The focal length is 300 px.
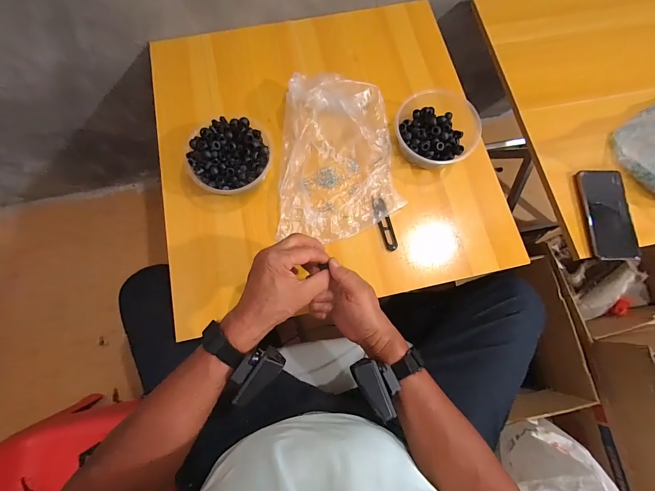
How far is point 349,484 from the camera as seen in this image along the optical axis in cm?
26.6

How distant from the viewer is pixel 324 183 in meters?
0.54

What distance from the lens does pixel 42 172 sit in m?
0.94

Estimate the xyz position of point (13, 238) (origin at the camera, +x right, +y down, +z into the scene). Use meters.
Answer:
(-1.105, -0.024, 1.060)

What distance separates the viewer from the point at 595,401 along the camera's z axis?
70.1 centimetres

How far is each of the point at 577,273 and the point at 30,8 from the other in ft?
4.59

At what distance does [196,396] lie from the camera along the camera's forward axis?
33.3cm

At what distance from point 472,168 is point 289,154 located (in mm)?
332

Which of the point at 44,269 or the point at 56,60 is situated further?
the point at 44,269

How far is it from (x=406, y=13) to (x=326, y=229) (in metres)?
0.50

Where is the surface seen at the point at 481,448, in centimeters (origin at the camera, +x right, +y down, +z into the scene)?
(17.1, 22.6, 33.5)

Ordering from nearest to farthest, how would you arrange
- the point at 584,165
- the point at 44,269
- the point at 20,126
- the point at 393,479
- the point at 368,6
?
1. the point at 393,479
2. the point at 584,165
3. the point at 368,6
4. the point at 20,126
5. the point at 44,269

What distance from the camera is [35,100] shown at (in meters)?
0.72

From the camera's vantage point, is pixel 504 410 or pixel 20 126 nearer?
pixel 504 410

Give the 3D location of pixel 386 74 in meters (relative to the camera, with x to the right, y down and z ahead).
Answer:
(0.117, -0.339, 0.596)

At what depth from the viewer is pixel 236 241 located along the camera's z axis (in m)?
0.51

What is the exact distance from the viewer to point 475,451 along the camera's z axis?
330 mm

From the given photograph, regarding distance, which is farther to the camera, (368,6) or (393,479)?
(368,6)

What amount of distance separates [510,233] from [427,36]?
42.8cm

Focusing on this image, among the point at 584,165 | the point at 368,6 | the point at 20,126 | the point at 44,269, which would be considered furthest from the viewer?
the point at 44,269

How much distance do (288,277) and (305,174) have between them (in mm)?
244

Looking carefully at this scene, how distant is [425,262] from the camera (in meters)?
0.51

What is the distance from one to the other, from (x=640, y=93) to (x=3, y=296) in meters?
1.86
